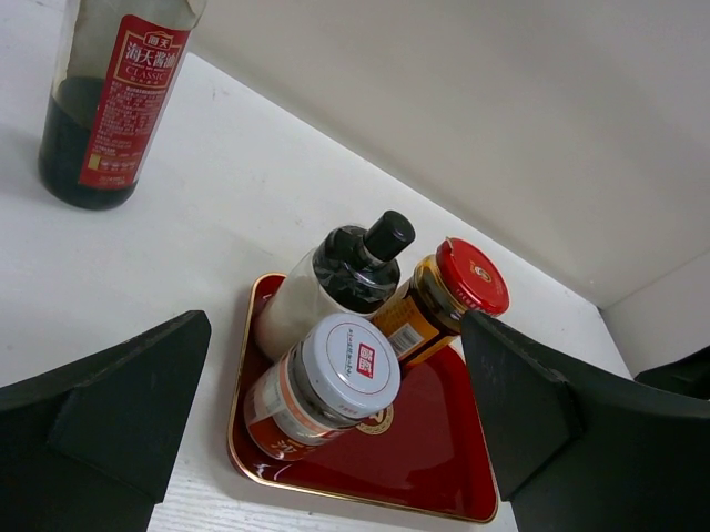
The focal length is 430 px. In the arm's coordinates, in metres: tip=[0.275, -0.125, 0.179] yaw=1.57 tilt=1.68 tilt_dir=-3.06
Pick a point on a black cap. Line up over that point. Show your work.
Black cap: pixel (391, 235)
Going straight down, the gripper lands at: (165, 476)
Gap right in the image ≈ 0.051 m
Gap up in the image ≈ 0.105 m
Image right, in the arm's axes = (cos(yaw), sin(yaw)) = (cos(1.57), sin(1.57)) = (0.001, 1.000)
Image up, in the arm's axes = (-sin(yaw), cos(yaw)) = (-1.000, 0.001)
Move = gap right × image right + gap up × image up = 0.051 × (0.001, 1.000) + 0.105 × (-1.000, 0.001) = (-0.105, 0.051) m
New position = tip + move = (0.275, -0.125) + (-0.105, 0.051) = (0.170, -0.074) m
Length of the move = √((-0.105)² + 0.051²) = 0.117 m
Lined up to begin with (within 0.02 m)? 0.117 ≥ 0.02, so no
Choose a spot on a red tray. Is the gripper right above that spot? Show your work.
Red tray: pixel (417, 457)
Going straight down, the gripper lands at: (165, 476)
Gap right in the image ≈ 0.193 m
Gap up in the image ≈ 0.059 m
Image right, in the arm's axes = (cos(yaw), sin(yaw)) = (cos(1.57), sin(1.57)) = (0.001, 1.000)
Image up, in the arm's axes = (-sin(yaw), cos(yaw)) = (-1.000, 0.001)
Move = gap right × image right + gap up × image up = 0.193 × (0.001, 1.000) + 0.059 × (-1.000, 0.001) = (-0.059, 0.193) m
New position = tip + move = (0.275, -0.125) + (-0.059, 0.193) = (0.216, 0.068) m
Length of the move = √((-0.059)² + 0.193²) = 0.202 m
Lined up (within 0.02 m)? 0.202 ≥ 0.02, so no
